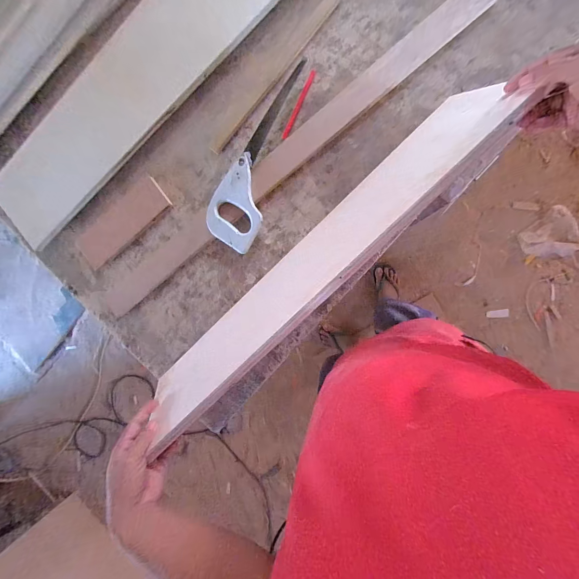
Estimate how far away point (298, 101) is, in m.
0.542
